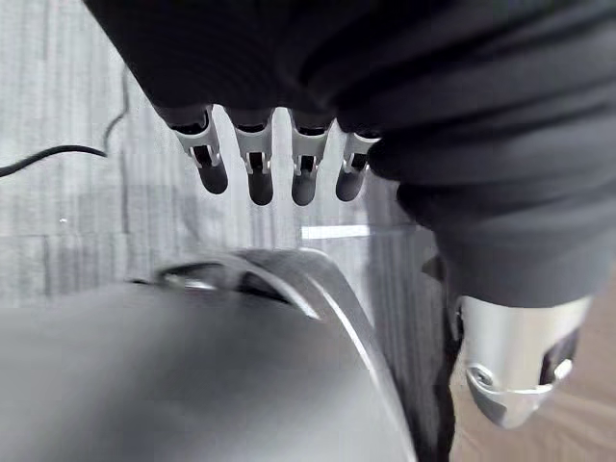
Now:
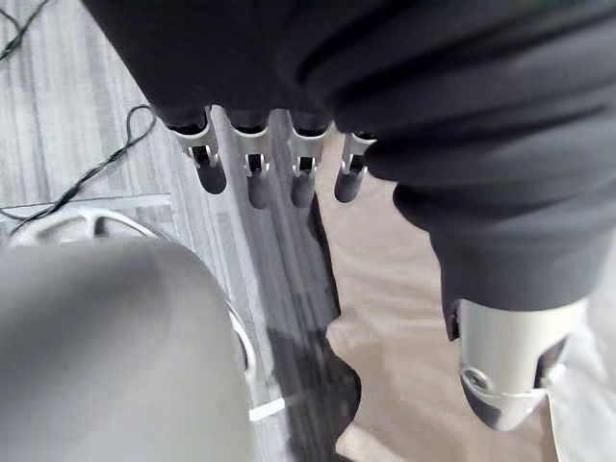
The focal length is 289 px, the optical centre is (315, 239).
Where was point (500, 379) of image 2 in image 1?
on the gripper
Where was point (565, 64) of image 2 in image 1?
on the gripper
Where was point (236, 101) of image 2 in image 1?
on the gripper
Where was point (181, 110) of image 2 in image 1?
on the gripper
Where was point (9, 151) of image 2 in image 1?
out of view
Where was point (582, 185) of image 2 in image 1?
on the gripper
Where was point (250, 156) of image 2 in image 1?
on the gripper
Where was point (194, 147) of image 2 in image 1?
on the gripper
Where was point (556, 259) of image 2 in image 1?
on the gripper
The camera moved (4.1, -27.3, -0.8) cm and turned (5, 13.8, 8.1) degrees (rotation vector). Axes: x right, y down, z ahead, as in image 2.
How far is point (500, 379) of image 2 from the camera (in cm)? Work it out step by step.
Same point in image 1: it moves with the camera, so can't triangulate
Estimated depth ≈ 7.2 cm
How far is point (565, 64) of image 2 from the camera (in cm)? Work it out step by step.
Same point in image 1: it moves with the camera, so can't triangulate
Estimated depth ≈ 3.8 cm
